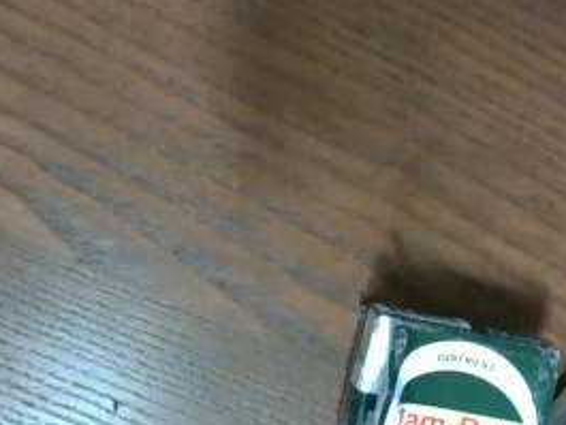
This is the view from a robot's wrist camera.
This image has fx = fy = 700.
What is the depth value of the surface at <411, 16>?
23.6 centimetres.

How far into the scene is the surface at <133, 33>, counting from the camera?
23.2 centimetres.

please estimate depth for the surface at <225, 24>
23.3 centimetres.

Would the surface at <515, 167> be more than 10 centimetres from the camera in this shot? True or false?
True.

please estimate depth for the surface at <176, 178>
23.5 centimetres.

Kindly provide the distance between the surface at <505, 359> and the surface at <515, 167>.
6.8 centimetres.

I'd like the distance from the camera to the surface at <505, 359>.
21.6 centimetres.

